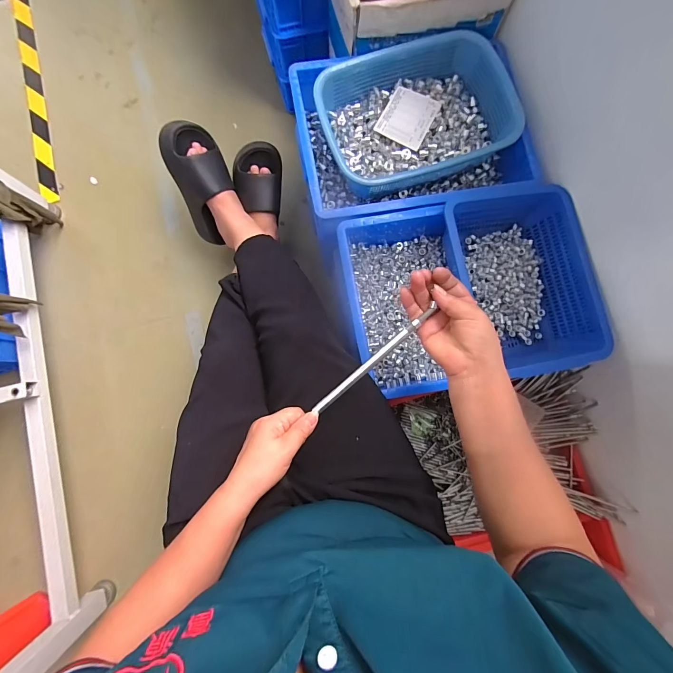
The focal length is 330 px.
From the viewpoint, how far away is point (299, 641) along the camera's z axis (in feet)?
0.574

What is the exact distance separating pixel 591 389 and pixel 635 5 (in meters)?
0.604

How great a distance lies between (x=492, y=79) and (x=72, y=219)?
1.039 metres

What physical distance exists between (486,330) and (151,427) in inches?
33.53

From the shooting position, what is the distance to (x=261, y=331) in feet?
1.772

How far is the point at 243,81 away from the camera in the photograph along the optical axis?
3.099ft

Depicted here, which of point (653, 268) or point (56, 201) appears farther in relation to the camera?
point (56, 201)

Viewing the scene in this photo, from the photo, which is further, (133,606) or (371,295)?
(371,295)

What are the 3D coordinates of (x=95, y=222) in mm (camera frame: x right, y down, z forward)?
(-655, -310, 891)

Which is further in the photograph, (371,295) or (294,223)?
(294,223)

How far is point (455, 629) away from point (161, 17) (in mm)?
1489

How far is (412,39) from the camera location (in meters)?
0.602

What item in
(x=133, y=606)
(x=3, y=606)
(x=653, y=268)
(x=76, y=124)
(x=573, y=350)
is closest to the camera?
(x=133, y=606)

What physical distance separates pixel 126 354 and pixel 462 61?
101.0cm

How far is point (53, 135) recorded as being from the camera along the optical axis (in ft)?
2.918

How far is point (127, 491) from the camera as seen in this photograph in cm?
80.6

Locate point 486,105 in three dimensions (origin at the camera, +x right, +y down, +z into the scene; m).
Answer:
(0.289, -0.444, 0.630)

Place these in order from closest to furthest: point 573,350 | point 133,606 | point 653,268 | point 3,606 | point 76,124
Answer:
point 133,606 < point 653,268 < point 573,350 < point 3,606 < point 76,124

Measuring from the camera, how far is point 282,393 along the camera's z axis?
1.523 ft

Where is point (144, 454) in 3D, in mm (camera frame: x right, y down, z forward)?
(-492, 301, 839)

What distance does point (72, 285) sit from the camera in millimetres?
876

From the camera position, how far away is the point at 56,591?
2.054ft

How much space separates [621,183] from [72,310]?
1.236 meters
